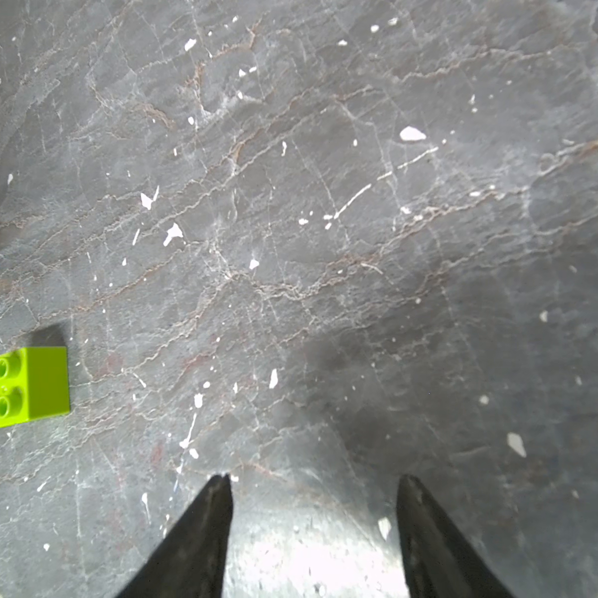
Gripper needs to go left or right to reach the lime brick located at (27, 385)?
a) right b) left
b)
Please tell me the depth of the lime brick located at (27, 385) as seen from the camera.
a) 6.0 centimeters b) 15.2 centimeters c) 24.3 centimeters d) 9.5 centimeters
b)
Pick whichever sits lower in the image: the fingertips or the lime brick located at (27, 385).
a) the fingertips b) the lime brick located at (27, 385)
a)
